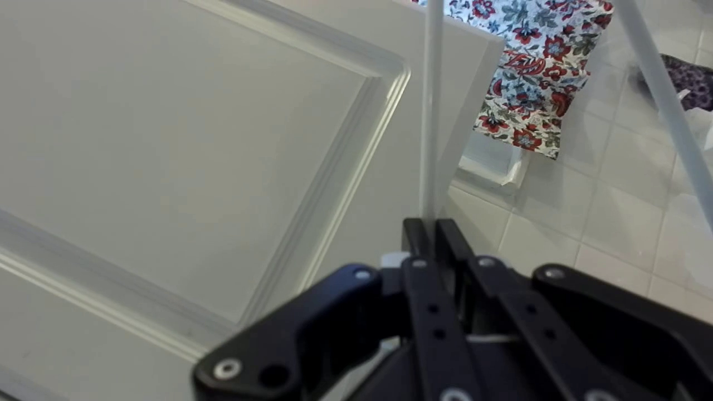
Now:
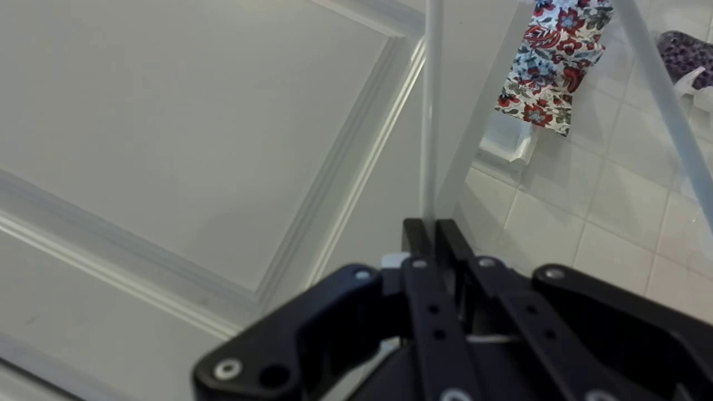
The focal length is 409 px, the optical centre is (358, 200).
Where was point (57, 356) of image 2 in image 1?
[51, 387]
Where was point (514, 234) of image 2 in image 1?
[509, 256]
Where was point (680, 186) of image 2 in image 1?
[675, 206]
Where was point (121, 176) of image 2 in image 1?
[115, 215]
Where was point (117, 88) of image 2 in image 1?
[113, 133]
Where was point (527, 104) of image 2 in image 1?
[516, 129]
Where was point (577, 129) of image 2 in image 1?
[568, 152]
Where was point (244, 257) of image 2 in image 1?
[228, 289]
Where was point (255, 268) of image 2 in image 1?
[238, 300]
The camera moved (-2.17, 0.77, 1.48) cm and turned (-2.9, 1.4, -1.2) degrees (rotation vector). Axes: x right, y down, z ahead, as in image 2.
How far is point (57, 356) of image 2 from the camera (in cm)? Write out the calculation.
In image 1: (51, 387)
Lens distortion: small
Corrected for the turn = (51, 387) rotated by (2.9, -1.4, 1.2) degrees = (38, 359)
Parallax in x = 38 - 57 = -19 px
Pixels from centre = 38 - 358 = -320 px
Depth = (focal length * move right - pixels from centre * move ahead) / parallax = (409 * (-2.17) - (-320) * 1.48) / (-19) = (-887.53 - (-473.6)) / (-19) = -413.93 / (-19) = 21.8 cm
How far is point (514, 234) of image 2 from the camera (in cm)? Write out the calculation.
In image 1: (509, 256)
Lens distortion: small
Corrected for the turn = (509, 256) rotated by (2.9, -1.4, 1.2) degrees = (496, 238)
Parallax in x = 496 - 514 = -18 px
Pixels from centre = 496 - 358 = 138 px
Depth = (focal length * move right - pixels from centre * move ahead) / parallax = (409 * (-2.17) - 138 * 1.48) / (-18) = (-887.53 - 204.24) / (-18) = -1091.77 / (-18) = 60.7 cm
